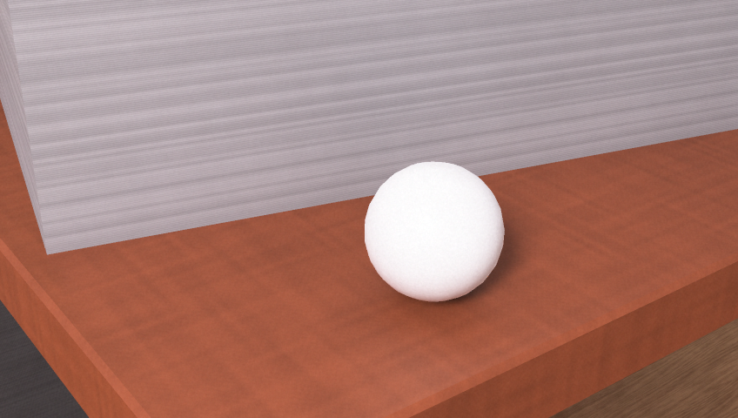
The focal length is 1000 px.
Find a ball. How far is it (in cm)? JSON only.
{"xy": [434, 231], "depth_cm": 28.5}
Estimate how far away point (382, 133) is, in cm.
36.7
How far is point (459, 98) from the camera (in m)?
0.37
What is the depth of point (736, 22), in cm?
41.3
